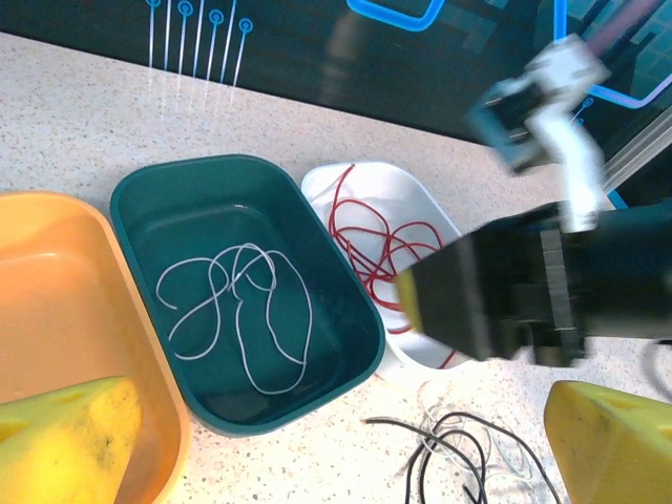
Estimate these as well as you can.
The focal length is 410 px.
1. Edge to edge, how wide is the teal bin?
~16.2cm
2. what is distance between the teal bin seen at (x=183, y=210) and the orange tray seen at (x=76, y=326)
~14.2cm
